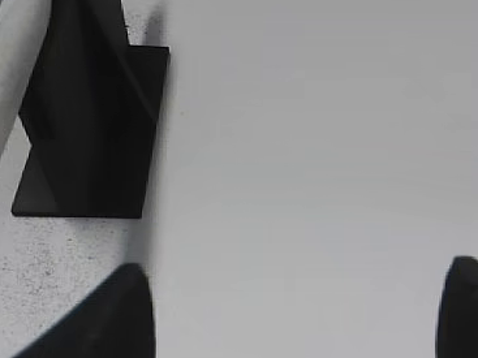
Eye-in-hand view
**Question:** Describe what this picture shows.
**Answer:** A black object with a flat base sits at the upper left, next to a large plain light grey surface, with dark gripper fingers showing at the bottom corners.

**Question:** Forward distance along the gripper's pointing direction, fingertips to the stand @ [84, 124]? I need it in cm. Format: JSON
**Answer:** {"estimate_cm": 25.8}

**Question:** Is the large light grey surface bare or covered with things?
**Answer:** Bare

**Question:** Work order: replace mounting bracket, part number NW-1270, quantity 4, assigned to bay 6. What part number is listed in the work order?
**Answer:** NW-1270

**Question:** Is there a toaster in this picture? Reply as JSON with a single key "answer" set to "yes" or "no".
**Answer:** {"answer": "no"}

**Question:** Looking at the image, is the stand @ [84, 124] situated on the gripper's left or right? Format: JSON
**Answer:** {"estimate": "left"}

